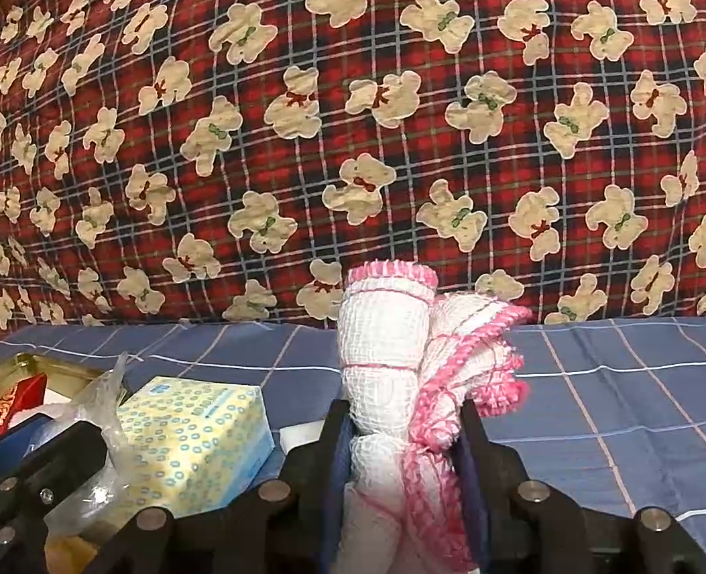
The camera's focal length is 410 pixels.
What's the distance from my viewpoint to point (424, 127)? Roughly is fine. 15 inches
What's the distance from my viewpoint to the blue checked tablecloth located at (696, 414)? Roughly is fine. 9 inches
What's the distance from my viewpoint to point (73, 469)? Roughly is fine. 4 inches
